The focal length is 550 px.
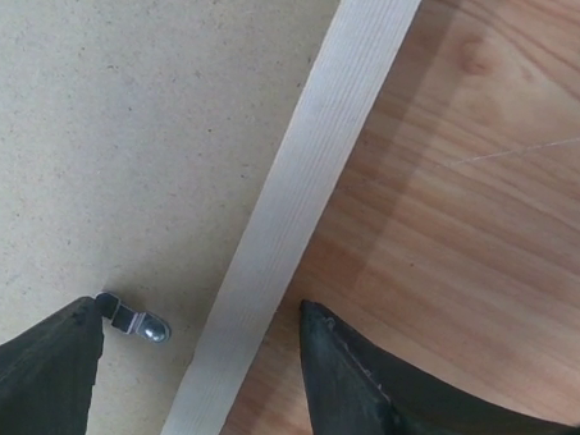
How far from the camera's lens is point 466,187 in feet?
0.45

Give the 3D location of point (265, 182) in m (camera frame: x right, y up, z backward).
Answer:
(-0.007, 0.009, -0.139)

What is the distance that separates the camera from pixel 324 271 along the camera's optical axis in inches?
5.82

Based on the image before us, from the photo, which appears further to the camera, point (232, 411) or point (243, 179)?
point (232, 411)

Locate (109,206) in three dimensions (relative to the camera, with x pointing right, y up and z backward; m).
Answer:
(-0.050, 0.003, -0.147)

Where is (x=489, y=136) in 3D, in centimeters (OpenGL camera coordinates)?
(4.6, 1.9, -13.5)

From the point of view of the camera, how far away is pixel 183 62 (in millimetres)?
136

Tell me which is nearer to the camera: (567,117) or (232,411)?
(567,117)

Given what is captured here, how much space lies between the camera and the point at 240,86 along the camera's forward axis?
0.14 meters

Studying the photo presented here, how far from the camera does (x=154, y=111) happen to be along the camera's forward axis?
0.459 feet

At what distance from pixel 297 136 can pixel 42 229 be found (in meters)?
0.08

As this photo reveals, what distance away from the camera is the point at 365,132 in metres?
0.14

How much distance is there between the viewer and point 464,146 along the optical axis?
13.6cm

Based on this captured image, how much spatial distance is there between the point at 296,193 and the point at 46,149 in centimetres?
6.9

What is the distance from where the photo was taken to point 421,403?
0.08 m

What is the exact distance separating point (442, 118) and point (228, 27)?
55 mm

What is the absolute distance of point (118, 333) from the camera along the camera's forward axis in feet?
0.51

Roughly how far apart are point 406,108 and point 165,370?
0.10 metres

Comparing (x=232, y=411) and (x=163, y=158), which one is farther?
(x=232, y=411)

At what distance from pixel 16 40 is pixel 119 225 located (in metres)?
0.06

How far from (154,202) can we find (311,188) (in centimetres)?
4.2
